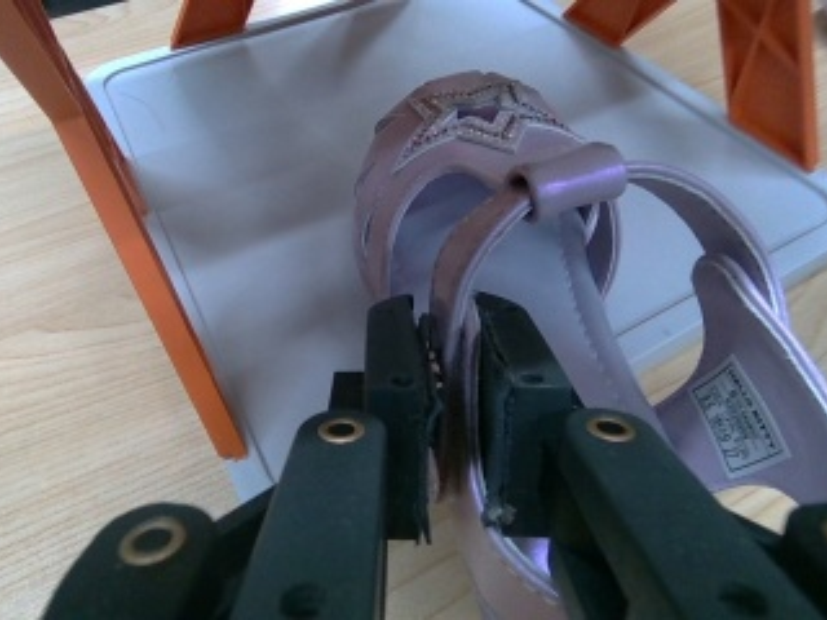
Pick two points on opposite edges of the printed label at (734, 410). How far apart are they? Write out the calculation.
True span: about 2.2 cm
Edges: (716, 369), (760, 468)
Span in the image = sqrt((760 - 716)^2 + (468 - 369)^2) = 108 px
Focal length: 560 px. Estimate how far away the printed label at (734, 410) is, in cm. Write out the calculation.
Distance from the camera = focal length * true span / span in the image = 560 * 2.2 / 108 = 11.4 cm
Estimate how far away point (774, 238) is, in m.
0.20
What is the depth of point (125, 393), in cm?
17.8
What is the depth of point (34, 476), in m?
0.16
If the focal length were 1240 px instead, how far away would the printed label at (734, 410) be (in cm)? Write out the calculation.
Distance from the camera = focal length * true span / span in the image = 1240 * 2.2 / 108 = 25.3 cm
